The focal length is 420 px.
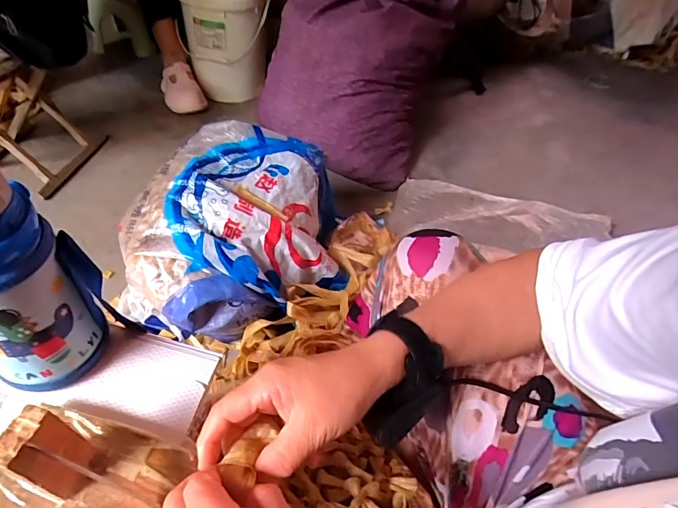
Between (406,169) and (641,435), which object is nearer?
(641,435)

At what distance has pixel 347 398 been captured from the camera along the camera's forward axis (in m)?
0.270

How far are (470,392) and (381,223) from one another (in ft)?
2.165

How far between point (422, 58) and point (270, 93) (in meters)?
0.419

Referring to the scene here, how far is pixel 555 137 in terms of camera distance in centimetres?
157.7

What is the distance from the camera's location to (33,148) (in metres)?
1.123

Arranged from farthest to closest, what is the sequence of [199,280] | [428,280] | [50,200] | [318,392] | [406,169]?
[406,169]
[50,200]
[199,280]
[428,280]
[318,392]

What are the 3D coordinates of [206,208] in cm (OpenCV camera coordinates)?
(-22.9, -7.7, 69.8)

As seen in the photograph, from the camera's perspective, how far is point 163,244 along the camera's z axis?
2.161ft

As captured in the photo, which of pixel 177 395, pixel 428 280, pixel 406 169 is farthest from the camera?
pixel 406 169

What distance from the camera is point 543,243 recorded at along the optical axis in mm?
1079

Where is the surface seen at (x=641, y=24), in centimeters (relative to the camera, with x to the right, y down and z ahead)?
(126.8, -97.0, 196.0)

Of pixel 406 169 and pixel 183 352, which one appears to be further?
pixel 406 169

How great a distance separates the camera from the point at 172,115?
1.342m

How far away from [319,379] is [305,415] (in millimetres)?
24

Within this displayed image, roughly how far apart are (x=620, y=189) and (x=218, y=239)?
1.299 m

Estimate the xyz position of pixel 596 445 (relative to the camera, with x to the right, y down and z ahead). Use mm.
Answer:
(182, 137, 311)

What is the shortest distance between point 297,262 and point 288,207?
4.22 inches

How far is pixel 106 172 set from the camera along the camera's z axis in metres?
1.087

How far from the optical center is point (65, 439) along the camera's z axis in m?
0.263

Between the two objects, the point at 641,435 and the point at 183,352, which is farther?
the point at 183,352

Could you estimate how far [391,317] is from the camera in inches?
12.90

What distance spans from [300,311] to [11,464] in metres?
0.512
